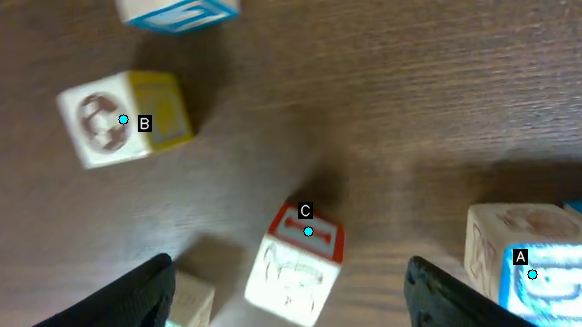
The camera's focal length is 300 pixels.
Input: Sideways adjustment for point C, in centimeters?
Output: 0.8 to the right
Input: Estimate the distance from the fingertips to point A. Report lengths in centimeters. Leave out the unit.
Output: 7.2
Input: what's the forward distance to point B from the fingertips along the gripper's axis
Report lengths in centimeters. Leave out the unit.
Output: 2.9
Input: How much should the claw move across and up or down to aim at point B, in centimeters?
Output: 5.8 to the left / 4.2 up
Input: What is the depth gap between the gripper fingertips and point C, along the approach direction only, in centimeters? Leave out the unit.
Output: 2.2
